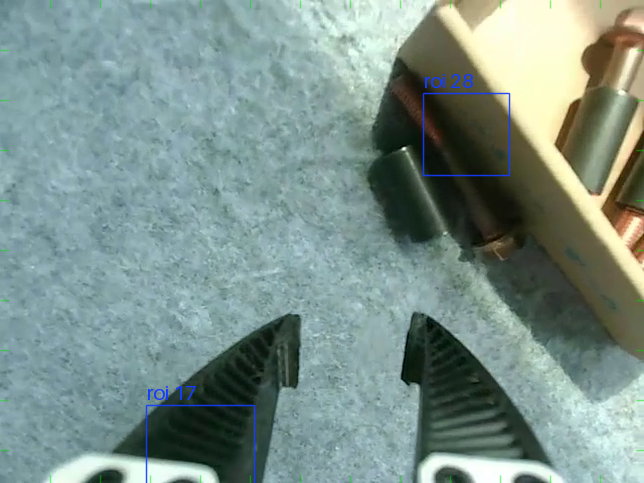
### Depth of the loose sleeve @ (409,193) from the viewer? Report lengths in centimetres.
15.9cm

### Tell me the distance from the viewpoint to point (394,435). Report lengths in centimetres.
19.2cm

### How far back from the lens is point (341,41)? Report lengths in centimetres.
16.2cm

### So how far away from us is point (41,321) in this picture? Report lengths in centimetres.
17.2cm

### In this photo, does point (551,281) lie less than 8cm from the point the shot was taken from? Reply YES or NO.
NO

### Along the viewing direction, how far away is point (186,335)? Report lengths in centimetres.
17.7cm

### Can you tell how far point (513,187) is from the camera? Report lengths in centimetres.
15.9cm

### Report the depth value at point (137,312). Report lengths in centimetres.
17.5cm

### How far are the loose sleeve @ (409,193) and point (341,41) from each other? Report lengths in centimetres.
5.9cm

